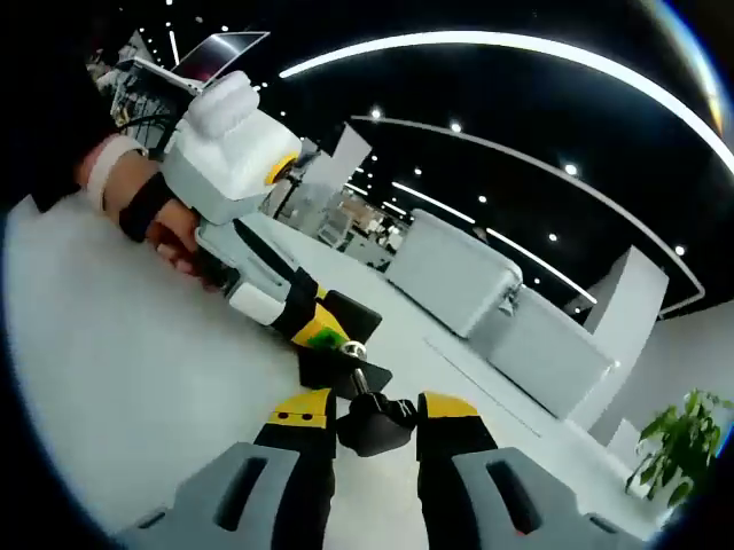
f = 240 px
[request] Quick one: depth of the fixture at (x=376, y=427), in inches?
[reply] The depth is 3.3 in.
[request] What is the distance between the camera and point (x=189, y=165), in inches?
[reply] Its depth is about 3.2 in.
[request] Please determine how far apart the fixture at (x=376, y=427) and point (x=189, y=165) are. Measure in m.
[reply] Around 0.148 m, point to point.
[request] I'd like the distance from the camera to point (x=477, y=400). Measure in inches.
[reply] Looks like 11.4 in.
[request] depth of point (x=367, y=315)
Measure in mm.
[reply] It's about 182 mm away.
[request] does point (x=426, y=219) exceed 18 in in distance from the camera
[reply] yes
